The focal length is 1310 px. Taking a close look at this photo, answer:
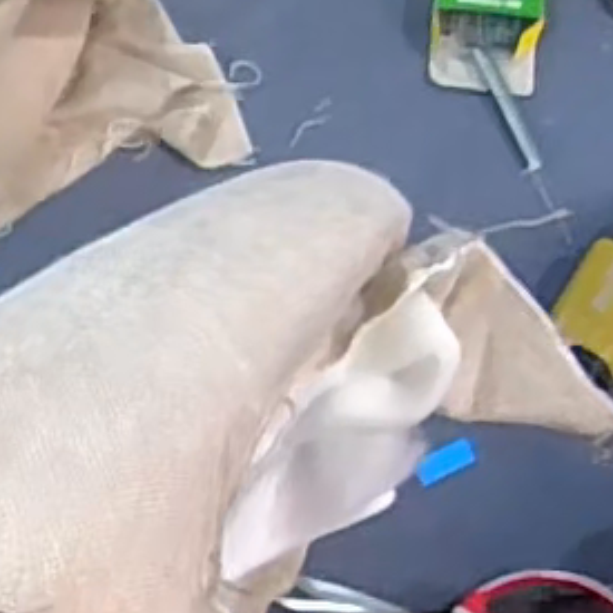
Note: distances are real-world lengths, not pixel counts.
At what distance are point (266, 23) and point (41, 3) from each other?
161 millimetres

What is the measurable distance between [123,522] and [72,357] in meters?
0.04

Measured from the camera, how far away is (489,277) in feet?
1.83

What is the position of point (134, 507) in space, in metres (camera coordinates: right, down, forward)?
(-0.030, 0.035, 0.233)

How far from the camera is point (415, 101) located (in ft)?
2.99

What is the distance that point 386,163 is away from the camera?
88.9cm

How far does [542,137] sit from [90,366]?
0.68 metres

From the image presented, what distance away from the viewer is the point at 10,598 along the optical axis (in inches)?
7.84

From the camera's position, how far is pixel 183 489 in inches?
9.86

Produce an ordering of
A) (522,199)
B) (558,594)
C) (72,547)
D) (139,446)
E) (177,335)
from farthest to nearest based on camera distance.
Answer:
(522,199) > (558,594) > (177,335) > (139,446) > (72,547)

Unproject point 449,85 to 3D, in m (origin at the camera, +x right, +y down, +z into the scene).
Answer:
(0.100, -0.155, 0.912)

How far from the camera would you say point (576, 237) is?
83.4 cm

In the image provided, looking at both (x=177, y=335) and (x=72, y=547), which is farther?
(x=177, y=335)

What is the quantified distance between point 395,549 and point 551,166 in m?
0.27

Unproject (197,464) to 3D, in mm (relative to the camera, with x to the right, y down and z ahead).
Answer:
(-21, 31, 260)

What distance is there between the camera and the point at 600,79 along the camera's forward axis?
0.91 meters

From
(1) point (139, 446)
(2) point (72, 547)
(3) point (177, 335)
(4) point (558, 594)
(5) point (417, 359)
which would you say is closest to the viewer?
(2) point (72, 547)

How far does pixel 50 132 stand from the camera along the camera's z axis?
85.6 centimetres

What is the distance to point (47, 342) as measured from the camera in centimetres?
25.1

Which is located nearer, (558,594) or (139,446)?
(139,446)

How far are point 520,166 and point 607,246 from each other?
9.1 cm

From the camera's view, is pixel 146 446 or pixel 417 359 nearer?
pixel 146 446

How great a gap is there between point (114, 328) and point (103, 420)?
3.2 cm
